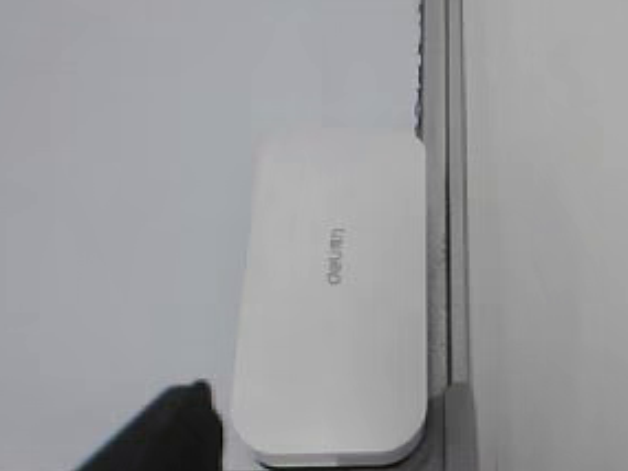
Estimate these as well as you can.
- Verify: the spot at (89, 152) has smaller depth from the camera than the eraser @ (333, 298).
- no
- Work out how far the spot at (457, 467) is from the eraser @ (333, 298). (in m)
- 0.070 meters
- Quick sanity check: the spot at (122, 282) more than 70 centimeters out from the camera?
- no
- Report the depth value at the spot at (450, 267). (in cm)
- 39.4 centimeters
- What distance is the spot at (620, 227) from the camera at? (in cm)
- 40.6 centimeters
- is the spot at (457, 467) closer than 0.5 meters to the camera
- yes
